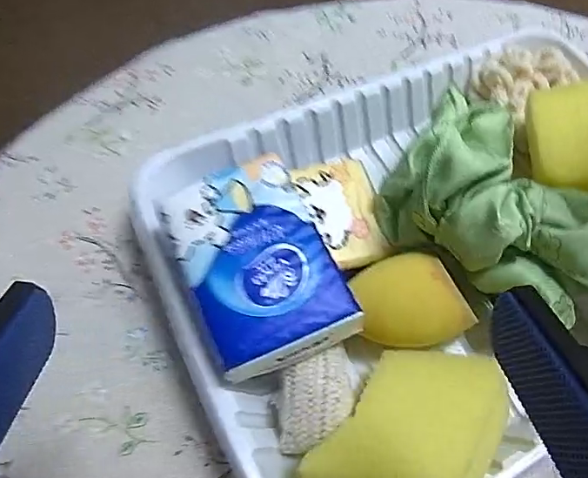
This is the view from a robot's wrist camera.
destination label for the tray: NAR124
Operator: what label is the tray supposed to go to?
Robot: the tray should go to NAR124.
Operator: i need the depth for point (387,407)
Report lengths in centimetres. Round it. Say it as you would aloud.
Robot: eighteen centimetres
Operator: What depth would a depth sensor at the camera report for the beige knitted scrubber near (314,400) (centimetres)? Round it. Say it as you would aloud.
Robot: twenty centimetres
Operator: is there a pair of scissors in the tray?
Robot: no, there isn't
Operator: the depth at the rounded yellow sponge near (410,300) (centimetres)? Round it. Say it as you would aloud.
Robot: twenty centimetres
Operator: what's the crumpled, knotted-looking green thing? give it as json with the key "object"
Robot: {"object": "cloth"}
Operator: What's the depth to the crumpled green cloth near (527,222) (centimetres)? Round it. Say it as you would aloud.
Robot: nineteen centimetres
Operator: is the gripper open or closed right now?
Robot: the gripper is open.
